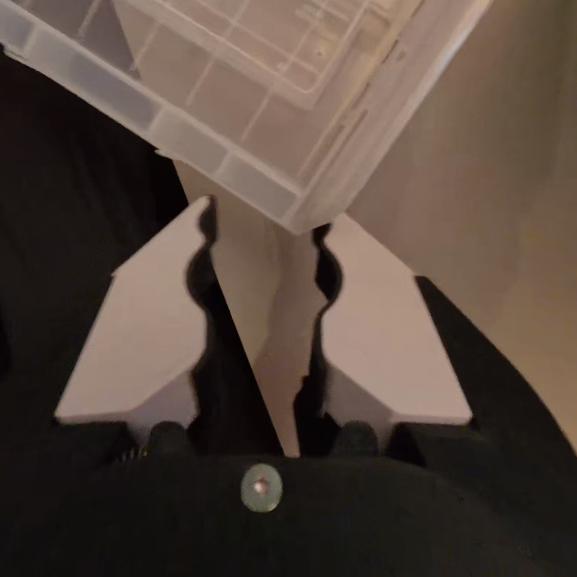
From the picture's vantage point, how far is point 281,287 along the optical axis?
0.198 m

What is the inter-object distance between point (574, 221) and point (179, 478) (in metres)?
0.207

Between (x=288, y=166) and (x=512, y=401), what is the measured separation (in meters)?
0.145

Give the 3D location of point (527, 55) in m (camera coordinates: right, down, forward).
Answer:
(0.112, -0.111, 0.164)

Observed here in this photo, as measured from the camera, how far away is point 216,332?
211 millimetres

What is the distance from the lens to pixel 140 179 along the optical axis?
190 mm

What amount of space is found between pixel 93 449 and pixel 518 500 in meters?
0.063

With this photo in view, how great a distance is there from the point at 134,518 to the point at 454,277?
17.8 centimetres

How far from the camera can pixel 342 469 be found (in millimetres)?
57

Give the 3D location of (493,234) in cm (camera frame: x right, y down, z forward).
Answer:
(10.0, -2.9, 18.5)

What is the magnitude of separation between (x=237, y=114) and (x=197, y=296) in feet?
0.402

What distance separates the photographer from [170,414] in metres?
0.070

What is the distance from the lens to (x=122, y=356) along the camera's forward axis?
0.073 meters

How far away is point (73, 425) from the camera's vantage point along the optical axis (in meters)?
0.062

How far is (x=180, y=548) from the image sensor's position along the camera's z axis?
0.159ft

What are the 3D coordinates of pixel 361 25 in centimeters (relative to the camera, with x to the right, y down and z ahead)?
(3.5, -12.9, 16.2)

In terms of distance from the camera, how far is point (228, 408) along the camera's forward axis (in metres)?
0.221
